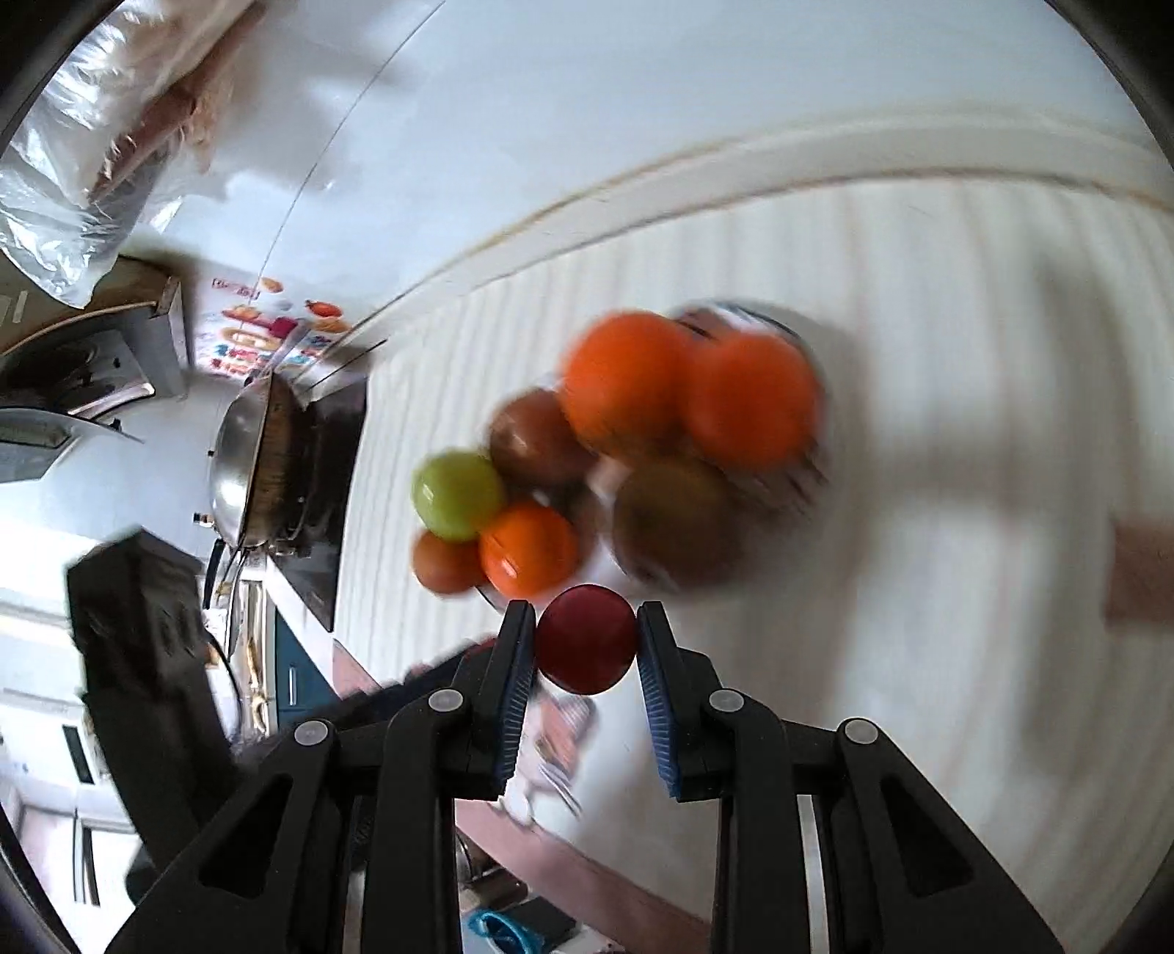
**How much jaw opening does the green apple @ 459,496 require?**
5.3 centimetres

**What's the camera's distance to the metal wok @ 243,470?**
Maybe 54.5 centimetres.

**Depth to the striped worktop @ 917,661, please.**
Depth: 16.9 centimetres.

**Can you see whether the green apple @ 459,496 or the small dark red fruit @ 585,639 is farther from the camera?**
The green apple is further away.

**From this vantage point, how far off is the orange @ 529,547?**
It's 26.4 centimetres away.

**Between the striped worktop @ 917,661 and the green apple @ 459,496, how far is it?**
roughly 26.3 centimetres

